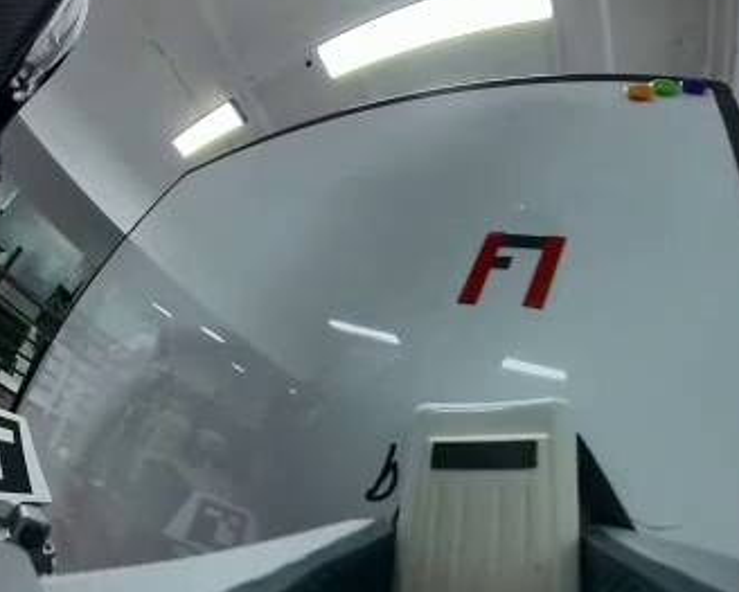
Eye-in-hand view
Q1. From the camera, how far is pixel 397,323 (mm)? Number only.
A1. 189

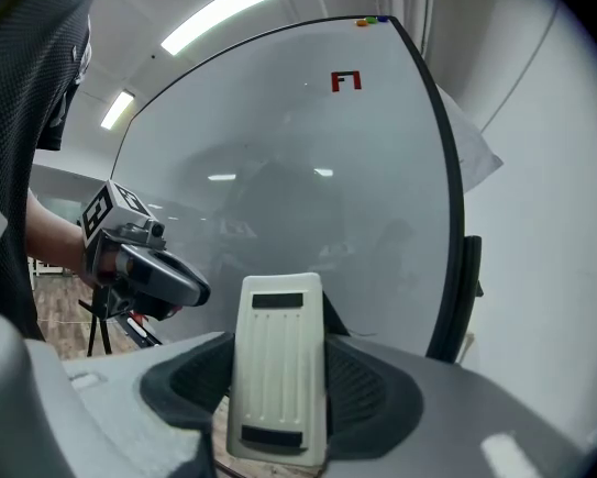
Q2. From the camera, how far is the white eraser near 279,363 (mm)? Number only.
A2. 72

